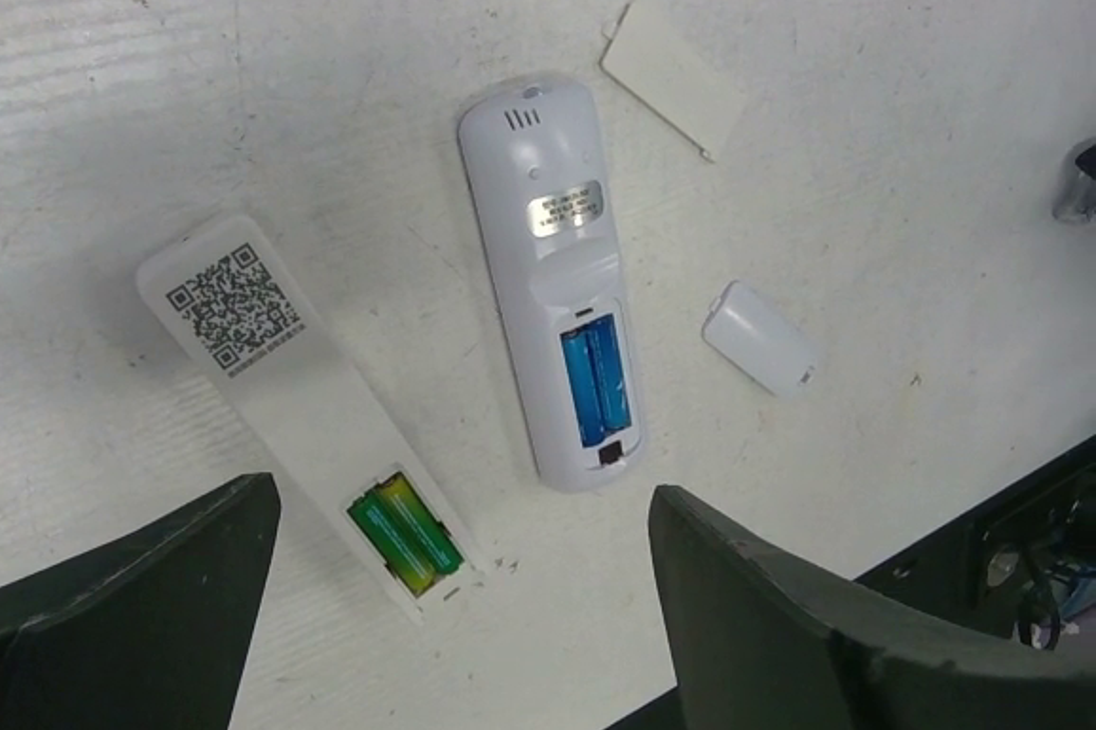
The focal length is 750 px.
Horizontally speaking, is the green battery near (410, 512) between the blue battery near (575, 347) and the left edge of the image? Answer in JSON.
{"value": "yes"}
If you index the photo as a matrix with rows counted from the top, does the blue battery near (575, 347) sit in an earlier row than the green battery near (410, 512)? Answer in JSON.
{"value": "yes"}
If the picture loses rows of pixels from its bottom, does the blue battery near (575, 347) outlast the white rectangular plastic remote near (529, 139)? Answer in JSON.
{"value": "no"}
